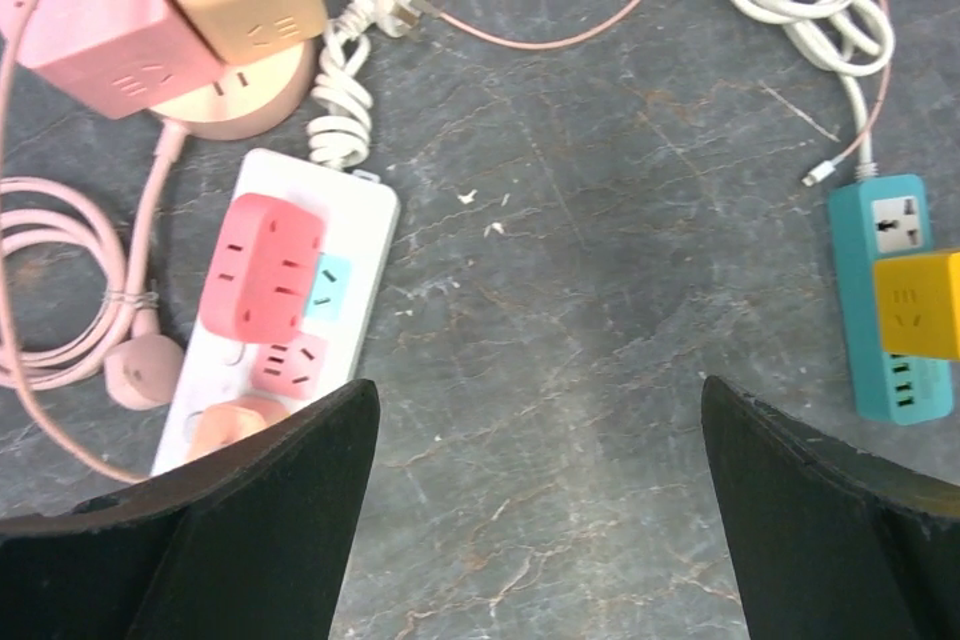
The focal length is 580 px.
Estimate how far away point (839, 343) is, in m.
0.389
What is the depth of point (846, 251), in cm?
37.6
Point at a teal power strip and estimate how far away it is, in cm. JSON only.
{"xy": [879, 207], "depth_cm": 36.1}
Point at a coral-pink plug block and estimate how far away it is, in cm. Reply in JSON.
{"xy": [114, 50], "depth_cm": 23.4}
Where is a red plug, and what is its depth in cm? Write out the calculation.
Pixel: (267, 252)
Edges: (243, 342), (281, 200)
Size in the image = √((281 - 243)² + (342 - 200)²) = 147 px
Physical size ≈ 6.3 cm
Distance = focal length × physical size / size in the image = 580 × 6.3 / 147 = 24.9 cm
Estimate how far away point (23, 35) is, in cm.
22.2
